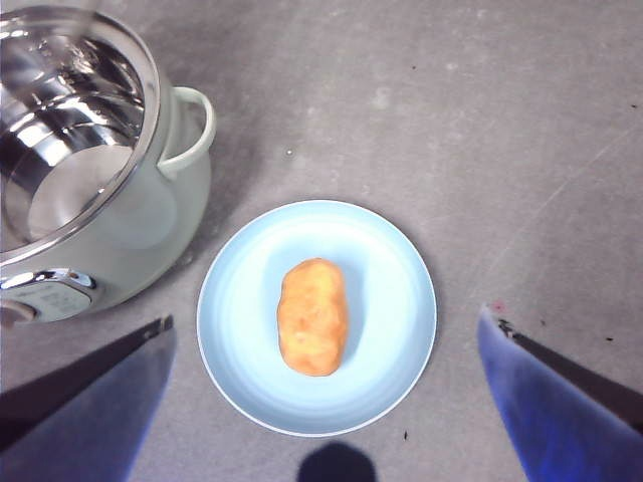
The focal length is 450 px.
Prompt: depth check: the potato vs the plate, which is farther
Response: I'd go with the plate.

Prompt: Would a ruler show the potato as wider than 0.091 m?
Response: No

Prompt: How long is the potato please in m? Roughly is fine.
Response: Around 0.09 m, longest side.

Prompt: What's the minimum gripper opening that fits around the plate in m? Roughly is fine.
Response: The plate: about 0.20 m.

